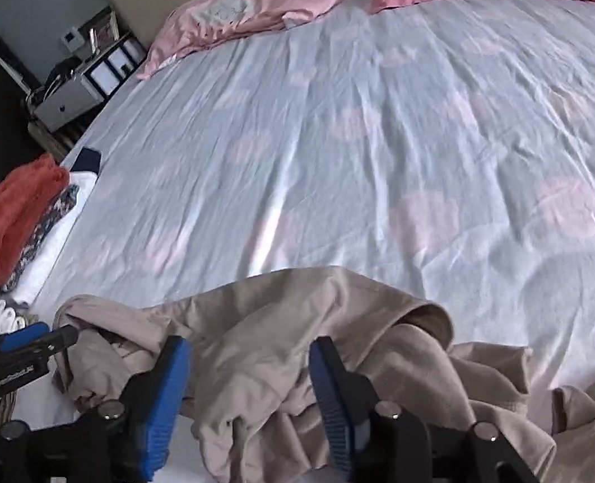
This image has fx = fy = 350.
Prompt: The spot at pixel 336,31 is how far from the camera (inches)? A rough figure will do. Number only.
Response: 24

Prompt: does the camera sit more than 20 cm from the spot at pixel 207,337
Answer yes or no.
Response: Yes

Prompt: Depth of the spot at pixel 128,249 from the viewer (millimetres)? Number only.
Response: 424

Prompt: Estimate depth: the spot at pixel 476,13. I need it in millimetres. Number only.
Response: 501

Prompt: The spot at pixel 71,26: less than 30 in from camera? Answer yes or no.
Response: No

